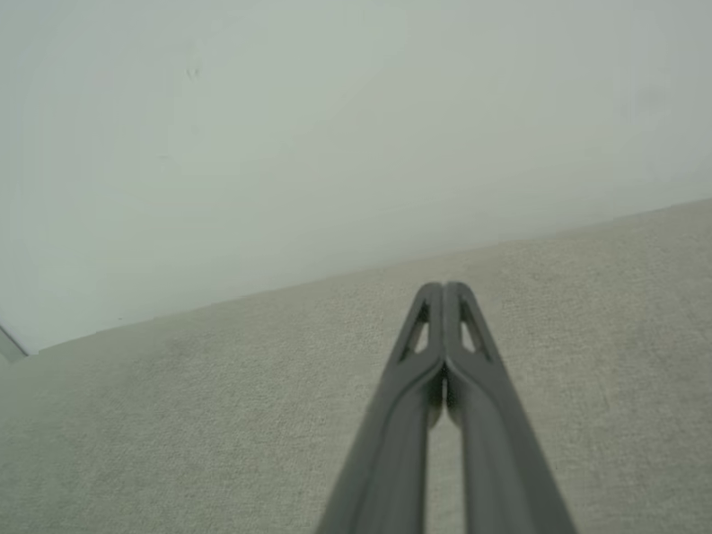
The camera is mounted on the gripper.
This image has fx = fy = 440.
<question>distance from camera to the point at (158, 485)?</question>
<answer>0.31 metres.</answer>
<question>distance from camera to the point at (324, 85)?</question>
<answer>0.57 metres.</answer>
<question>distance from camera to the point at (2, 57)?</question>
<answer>0.67 metres.</answer>
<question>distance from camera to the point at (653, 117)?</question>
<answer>0.48 metres.</answer>
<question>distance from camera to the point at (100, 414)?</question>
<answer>0.42 metres.</answer>
